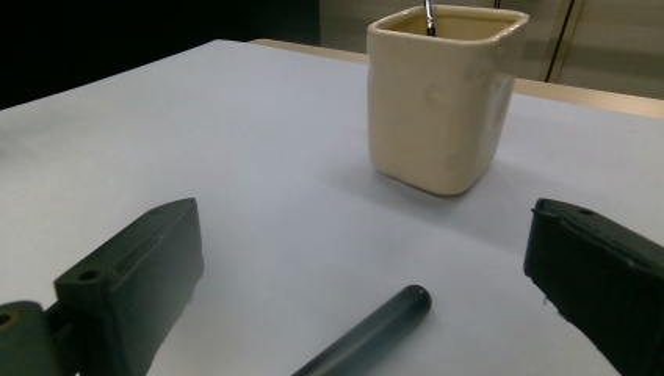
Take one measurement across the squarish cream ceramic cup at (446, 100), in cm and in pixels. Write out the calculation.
Actual span ≈ 9.3 cm
Edges: (368, 100), (509, 100)
Span in pixels = 509 - 368 = 141 px
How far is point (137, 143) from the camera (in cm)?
34.4
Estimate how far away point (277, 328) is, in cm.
17.5
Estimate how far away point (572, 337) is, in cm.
15.9
